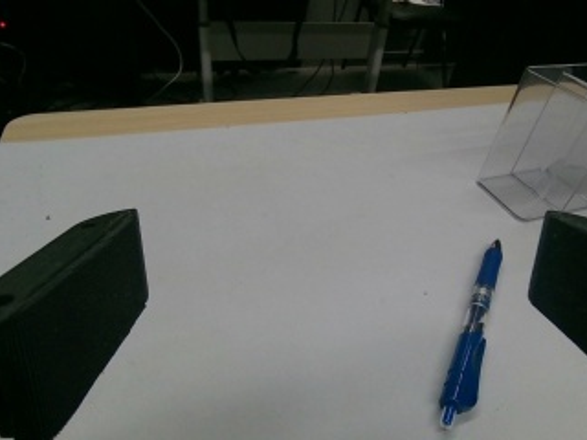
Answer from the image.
less depth (the spot at pixel 387,77 vs the blue pen near 472,334): the blue pen near 472,334
the spot at pixel 288,43 distance from the blue pen near 472,334: 61.7 in
camera proximity the spot at pixel 288,43 vs the spot at pixel 380,319: the spot at pixel 380,319
true distance the spot at pixel 153,259 to the spot at pixel 380,319: 5.6 in
depth reading for the spot at pixel 153,259: 9.8 in
